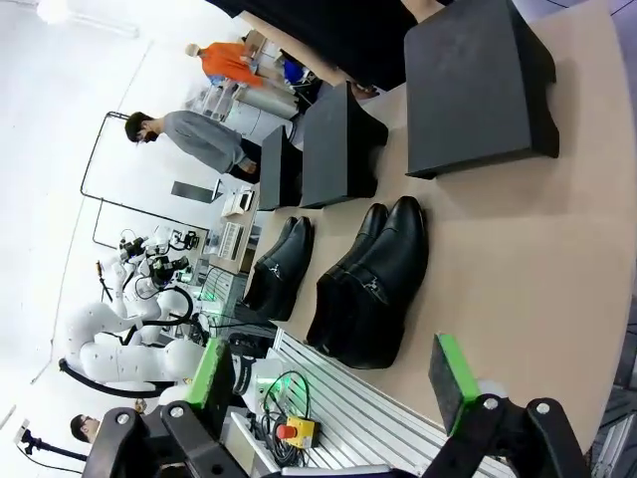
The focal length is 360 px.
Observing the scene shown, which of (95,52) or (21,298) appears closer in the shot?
(21,298)

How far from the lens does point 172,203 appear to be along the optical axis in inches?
178.47

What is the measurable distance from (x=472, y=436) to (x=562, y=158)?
0.396 meters

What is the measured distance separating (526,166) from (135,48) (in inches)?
241.90

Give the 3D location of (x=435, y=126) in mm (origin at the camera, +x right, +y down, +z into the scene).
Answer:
(163, -168, 470)

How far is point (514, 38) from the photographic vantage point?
0.331m

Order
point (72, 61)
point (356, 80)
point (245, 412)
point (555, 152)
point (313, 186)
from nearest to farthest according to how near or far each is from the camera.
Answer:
point (555, 152) → point (313, 186) → point (356, 80) → point (245, 412) → point (72, 61)

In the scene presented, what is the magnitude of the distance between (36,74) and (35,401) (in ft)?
15.207

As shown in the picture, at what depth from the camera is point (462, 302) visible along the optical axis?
439 mm

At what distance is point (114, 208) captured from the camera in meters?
4.411

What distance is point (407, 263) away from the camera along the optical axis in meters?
0.508

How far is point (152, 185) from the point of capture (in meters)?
4.396

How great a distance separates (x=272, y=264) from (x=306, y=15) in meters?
0.619

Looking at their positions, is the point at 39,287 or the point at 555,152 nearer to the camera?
the point at 555,152

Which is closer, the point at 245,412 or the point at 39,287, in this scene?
the point at 245,412

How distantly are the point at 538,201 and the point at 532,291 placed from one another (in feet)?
0.354

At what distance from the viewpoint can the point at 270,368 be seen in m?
1.116

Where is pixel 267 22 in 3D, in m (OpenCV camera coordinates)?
(-0.130, -0.556, 0.768)

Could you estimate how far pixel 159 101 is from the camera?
4.843 metres

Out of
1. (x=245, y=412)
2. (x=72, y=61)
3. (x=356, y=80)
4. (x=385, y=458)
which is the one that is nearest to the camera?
(x=385, y=458)

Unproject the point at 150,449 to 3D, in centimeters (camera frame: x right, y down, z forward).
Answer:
(-5.1, 6.2, 8.9)

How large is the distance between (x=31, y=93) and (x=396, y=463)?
5.981 metres

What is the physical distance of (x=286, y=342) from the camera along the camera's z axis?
1.190 meters
